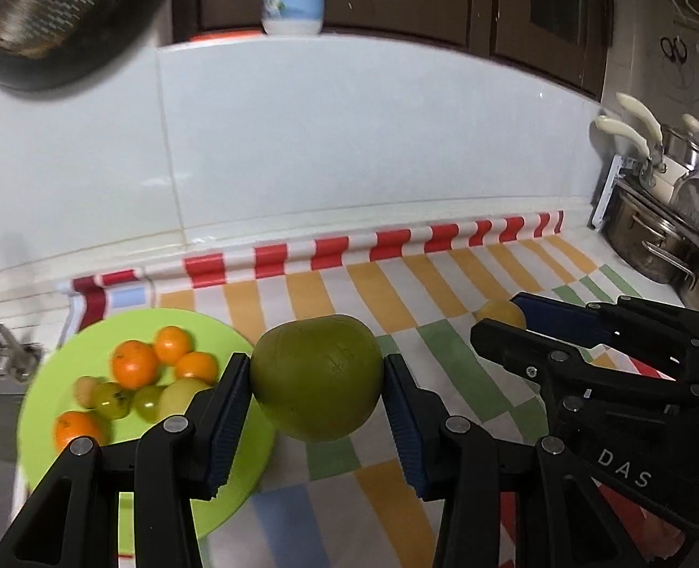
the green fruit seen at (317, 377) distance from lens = 4 inches.
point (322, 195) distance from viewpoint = 14 inches.
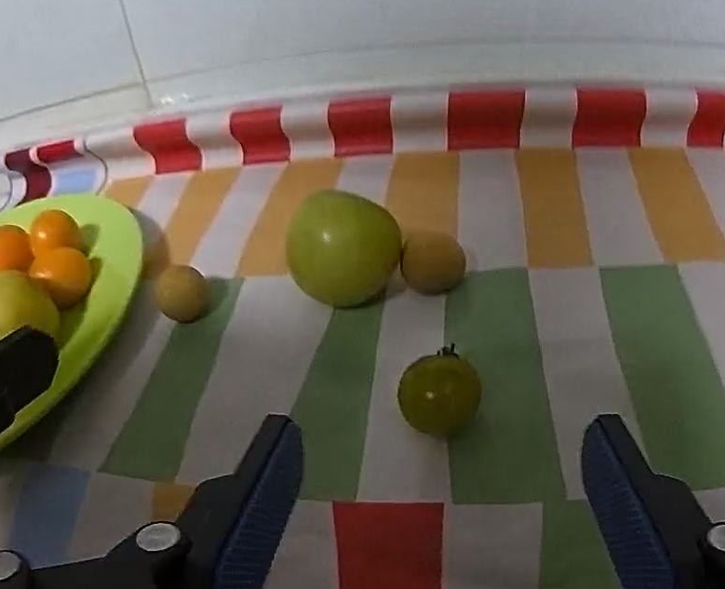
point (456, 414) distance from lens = 7 inches.
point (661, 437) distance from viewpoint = 7 inches.
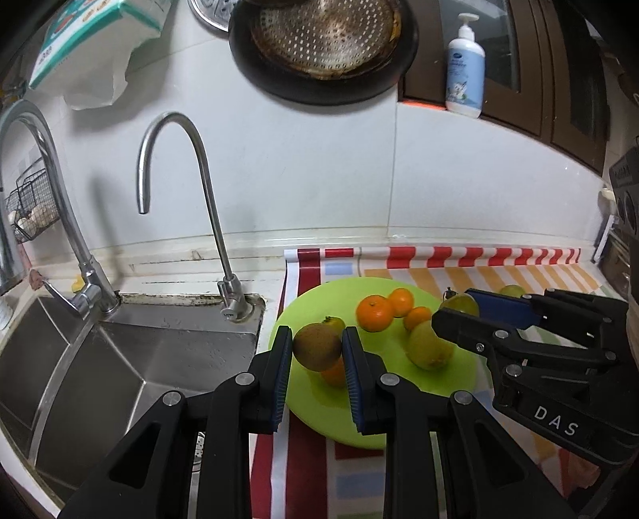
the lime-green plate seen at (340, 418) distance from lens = 7 inches.
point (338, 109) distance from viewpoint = 10 inches.
